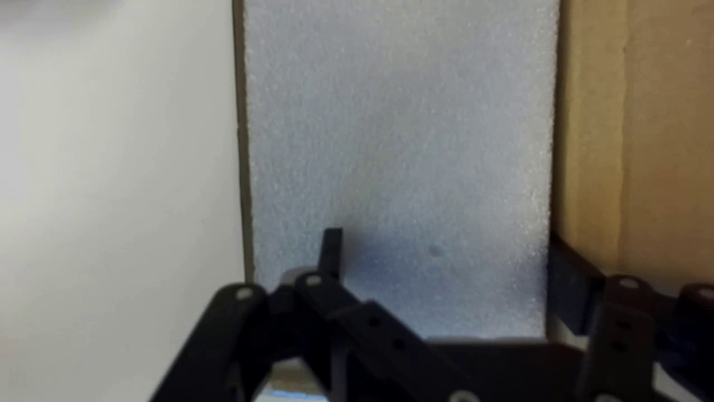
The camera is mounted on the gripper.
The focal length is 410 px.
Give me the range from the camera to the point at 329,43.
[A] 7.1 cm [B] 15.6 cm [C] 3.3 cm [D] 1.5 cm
[B]
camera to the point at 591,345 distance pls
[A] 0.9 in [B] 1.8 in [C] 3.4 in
[C]
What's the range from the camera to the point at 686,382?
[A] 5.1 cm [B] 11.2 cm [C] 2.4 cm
[B]
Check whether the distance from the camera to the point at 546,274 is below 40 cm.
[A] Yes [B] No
[A]
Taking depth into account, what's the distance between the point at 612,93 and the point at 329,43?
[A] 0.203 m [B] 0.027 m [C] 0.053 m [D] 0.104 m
[D]
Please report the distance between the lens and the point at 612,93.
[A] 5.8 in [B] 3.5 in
[A]
